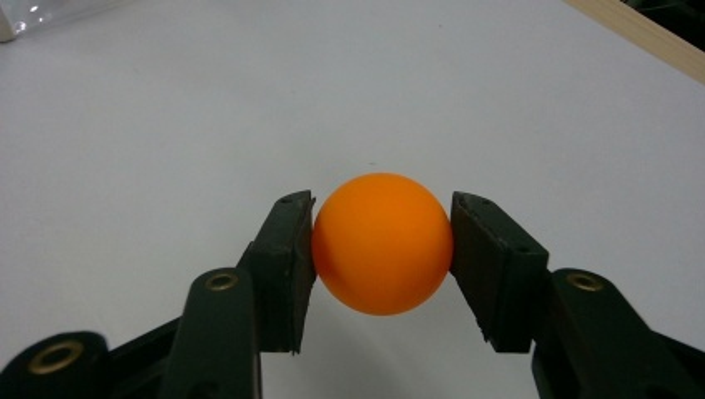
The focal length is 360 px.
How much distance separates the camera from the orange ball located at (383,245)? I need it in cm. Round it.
8cm
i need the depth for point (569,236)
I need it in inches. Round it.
8in
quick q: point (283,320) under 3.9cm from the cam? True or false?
false
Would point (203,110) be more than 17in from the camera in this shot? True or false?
false
